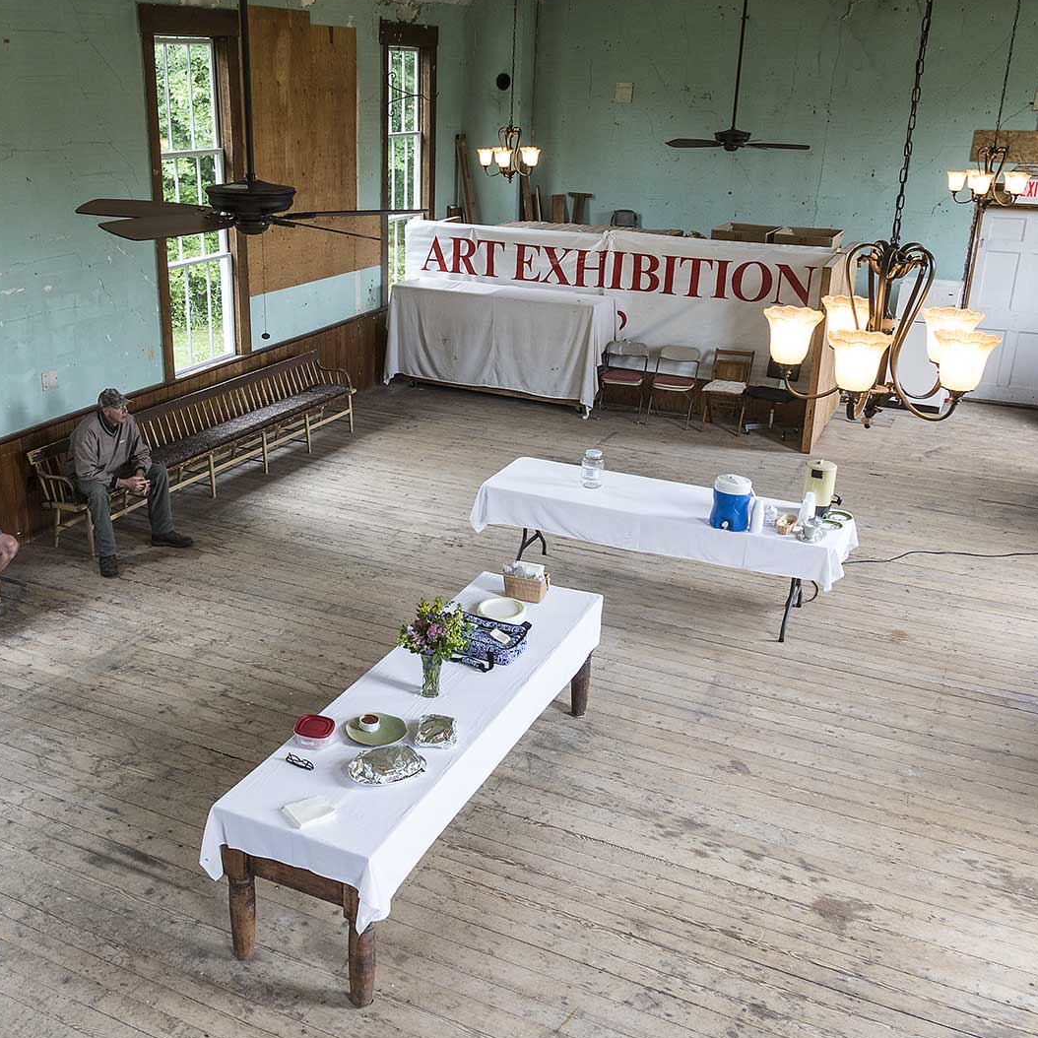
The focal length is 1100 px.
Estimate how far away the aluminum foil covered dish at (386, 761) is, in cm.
410.2
